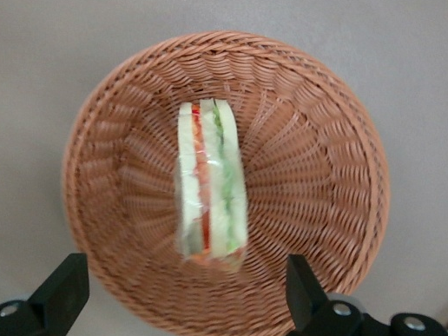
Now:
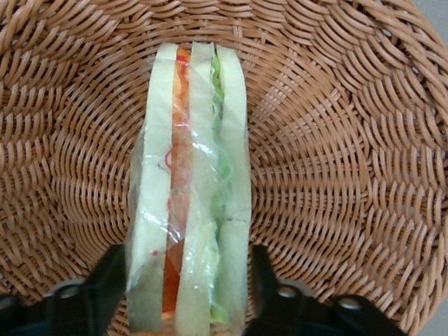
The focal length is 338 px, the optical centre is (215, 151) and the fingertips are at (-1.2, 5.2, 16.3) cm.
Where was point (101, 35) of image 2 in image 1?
[144, 103]
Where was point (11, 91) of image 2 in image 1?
[95, 146]
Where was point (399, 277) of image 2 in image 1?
[355, 228]
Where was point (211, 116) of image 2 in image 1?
[216, 144]
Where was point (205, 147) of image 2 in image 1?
[215, 162]
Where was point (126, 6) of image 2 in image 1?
[157, 85]
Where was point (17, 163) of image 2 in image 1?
[101, 191]
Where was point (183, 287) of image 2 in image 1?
[211, 233]
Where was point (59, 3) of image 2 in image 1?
[120, 92]
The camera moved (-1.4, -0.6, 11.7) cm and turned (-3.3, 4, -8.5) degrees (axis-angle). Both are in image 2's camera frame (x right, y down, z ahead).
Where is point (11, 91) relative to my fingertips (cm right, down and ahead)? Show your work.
In image 1: (95, 146)
Lens distortion: small
With the camera's turn undone = (95, 146) rotated by (3.3, -4, 8.5) degrees = (71, 106)
Shift in x = 71 - 11 = 60 px
Pixels from centre = 71 - 215 = -144 px
Depth = (focal length · move right - pixels from centre · move ahead) / shift = (338 · (-1.4) - (-144) · 11.7) / 60 = (-473.2 - (-1684.8)) / 60 = 1211.6 / 60 = 20.2 cm
Right of the camera = (x - centre x) · depth / focal length = (11 - 215) · 20.2 / 338 = -12.2 cm
Down from the camera = (y - centre y) · depth / focal length = (91 - 151) · 20.2 / 338 = -3.6 cm
From the fingertips = (right, down, depth) - fingertips = (-12.2, -3.6, 20.2) - (-1.2, 5.2, 16.3) = (-11.0, -8.8, 3.9) cm
Between the fingers? no
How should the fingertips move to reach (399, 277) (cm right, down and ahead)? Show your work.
In image 1: (355, 228)
Lens distortion: small
With the camera's turn undone = (355, 228) rotated by (3.3, -4, 8.5) degrees = (316, 224)
Shift in x = 316 - 399 = -83 px
Pixels from centre = 316 - 215 = 101 px
Depth = (focal length · move right - pixels from centre · move ahead) / shift = (338 · (-1.4) - 101 · 11.7) / (-83) = (-473.2 - 1181.7) / (-83) = -1654.9 / (-83) = 19.9 cm
Right of the camera ≈ 11.0 cm
Down from the camera ≈ 7.5 cm
From the fingertips = (right, down, depth) - fingertips = (11.0, 7.5, 19.9) - (-1.2, 5.2, 16.3) = (12.2, 2.3, 3.6) cm
Between the fingers? no
